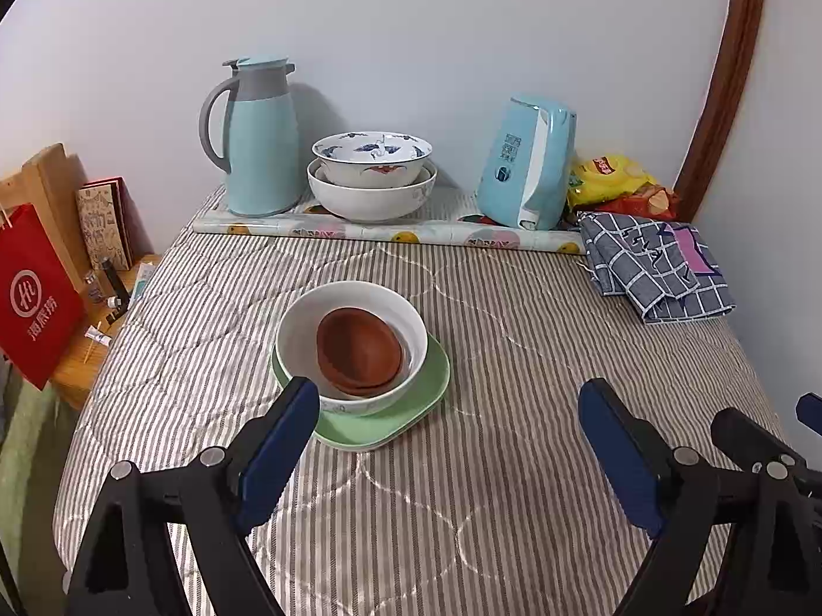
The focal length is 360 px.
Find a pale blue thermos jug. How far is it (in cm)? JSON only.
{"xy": [260, 160], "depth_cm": 44.9}
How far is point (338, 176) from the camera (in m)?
0.459
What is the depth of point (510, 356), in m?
0.380
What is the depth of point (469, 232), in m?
0.503
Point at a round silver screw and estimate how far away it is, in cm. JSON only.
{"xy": [211, 457], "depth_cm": 6.8}
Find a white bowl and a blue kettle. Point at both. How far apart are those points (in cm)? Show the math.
White bowl: pixel (361, 205), depth ≈ 45.6 cm
Blue kettle: pixel (521, 192), depth ≈ 51.7 cm
Offset across the image ≈ 22.4 cm
Depth offset = 51.7 - 45.6 = 6.1 cm
Distance = √(offset across the image² + depth offset²) = √(22.4² + 6.1²) = 23.2 cm
